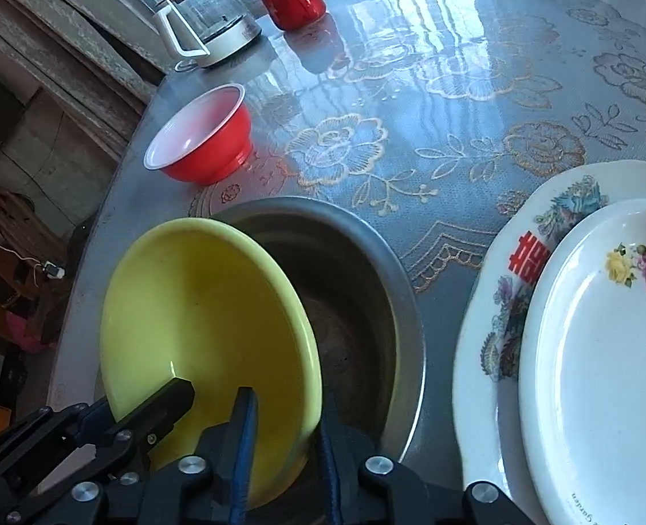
more remote of the red bowl at pixel (201, 144) and the yellow bowl at pixel (201, 316): The red bowl
the red bowl at pixel (201, 144) to the larger patterned plate at pixel (510, 270) dist: 23.5cm
camera range to the larger patterned plate at pixel (510, 270): 12.5cm
more distant of the spot at (155, 118) / the wide steel basin at pixel (378, 304): The spot at (155, 118)
more remote of the spot at (446, 132) and the spot at (117, 216): The spot at (117, 216)
the spot at (440, 497) distance from viewpoint: 6.6cm
distance camera to the spot at (217, 170): 29.5cm
